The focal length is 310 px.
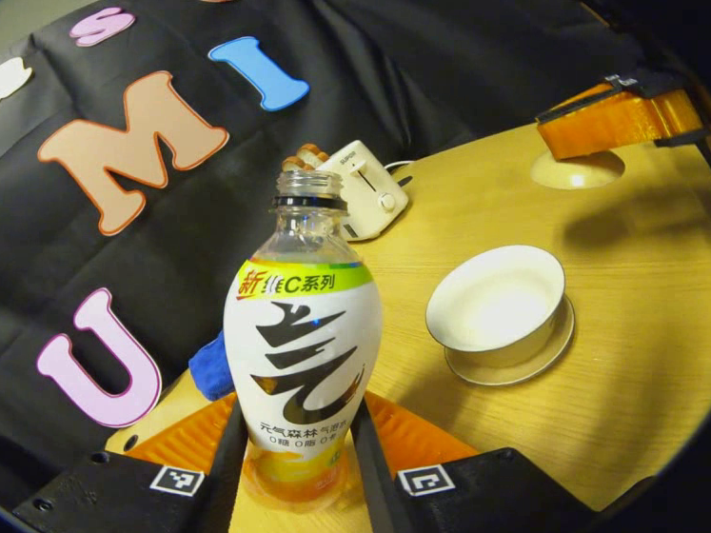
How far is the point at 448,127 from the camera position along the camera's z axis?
738 mm

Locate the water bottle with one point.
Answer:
[302,346]

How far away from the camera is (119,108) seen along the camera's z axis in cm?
41.6

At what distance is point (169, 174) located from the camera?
0.508m

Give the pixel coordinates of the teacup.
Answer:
[496,304]

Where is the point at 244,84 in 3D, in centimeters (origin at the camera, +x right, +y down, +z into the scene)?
(-24.4, -50.5, 57.6)

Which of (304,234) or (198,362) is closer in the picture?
(304,234)

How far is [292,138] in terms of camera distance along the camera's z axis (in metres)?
0.660

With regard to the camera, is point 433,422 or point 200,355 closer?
point 433,422

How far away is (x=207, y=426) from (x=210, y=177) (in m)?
0.599

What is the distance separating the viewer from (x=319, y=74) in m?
0.675

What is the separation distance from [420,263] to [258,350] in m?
0.290

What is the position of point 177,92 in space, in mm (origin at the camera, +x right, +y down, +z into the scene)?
(-373, -450, 488)

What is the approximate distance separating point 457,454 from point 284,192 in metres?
0.119

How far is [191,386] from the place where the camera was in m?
0.442

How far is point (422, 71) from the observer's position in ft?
2.077

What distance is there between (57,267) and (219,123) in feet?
1.647

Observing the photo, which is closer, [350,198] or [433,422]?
[433,422]

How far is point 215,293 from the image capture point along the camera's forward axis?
586 mm
